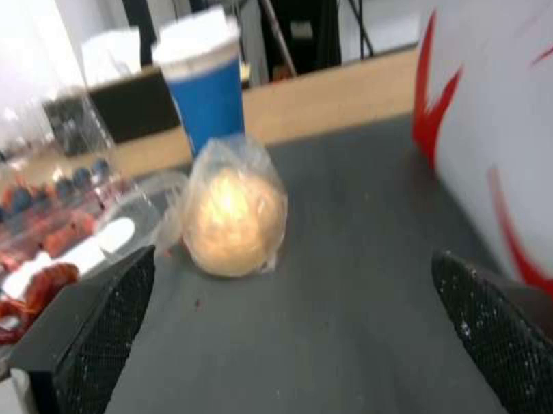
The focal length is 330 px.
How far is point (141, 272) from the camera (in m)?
0.113
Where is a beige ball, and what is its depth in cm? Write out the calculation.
Position in the image: (234, 234)
Edge pixels: (187, 213), (283, 236)
Apparent span = sqrt((283 - 187)**2 + (236 - 213)**2) = 99 px
True span ~ 7.8 cm
Depth = focal length * true span / apparent span = 330 * 7.8 / 99 = 26.0 cm
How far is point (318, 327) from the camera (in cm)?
21.7
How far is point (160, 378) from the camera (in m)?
0.219
